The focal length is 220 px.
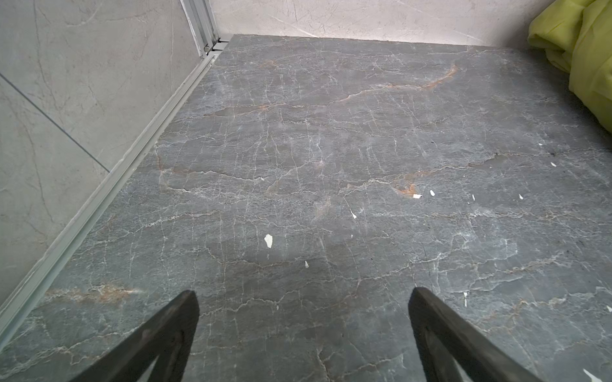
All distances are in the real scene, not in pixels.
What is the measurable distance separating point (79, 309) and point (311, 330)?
0.156m

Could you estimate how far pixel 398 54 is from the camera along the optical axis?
0.312 metres

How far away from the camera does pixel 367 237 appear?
0.559 feet

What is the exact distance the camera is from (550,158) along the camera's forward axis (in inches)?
8.18

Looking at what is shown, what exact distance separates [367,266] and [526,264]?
112 millimetres

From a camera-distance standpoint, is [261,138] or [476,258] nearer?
[476,258]

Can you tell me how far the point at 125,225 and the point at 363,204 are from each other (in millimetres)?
198

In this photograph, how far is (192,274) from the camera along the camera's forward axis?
15.9 centimetres

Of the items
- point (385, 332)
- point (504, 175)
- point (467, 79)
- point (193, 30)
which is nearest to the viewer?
point (385, 332)

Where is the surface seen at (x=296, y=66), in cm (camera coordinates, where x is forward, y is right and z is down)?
(30.2, -1.3, -16.5)

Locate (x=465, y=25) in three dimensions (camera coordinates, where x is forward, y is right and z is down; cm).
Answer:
(33.7, 25.0, -24.4)

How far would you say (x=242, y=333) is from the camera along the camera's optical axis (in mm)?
140

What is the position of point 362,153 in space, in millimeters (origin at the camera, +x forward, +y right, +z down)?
(215, 56, -35)

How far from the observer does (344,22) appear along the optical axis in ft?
1.188

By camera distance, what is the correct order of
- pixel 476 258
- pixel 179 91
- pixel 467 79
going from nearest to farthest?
pixel 476 258, pixel 467 79, pixel 179 91

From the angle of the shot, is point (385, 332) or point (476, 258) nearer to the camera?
point (385, 332)

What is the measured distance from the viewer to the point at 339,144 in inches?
8.72

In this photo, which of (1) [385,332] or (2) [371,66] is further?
(2) [371,66]

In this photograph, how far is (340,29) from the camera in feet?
1.212

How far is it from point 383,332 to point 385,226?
0.224 ft

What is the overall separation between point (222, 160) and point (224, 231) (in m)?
0.072

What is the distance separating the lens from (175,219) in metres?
0.181

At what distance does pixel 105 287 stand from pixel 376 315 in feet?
0.615
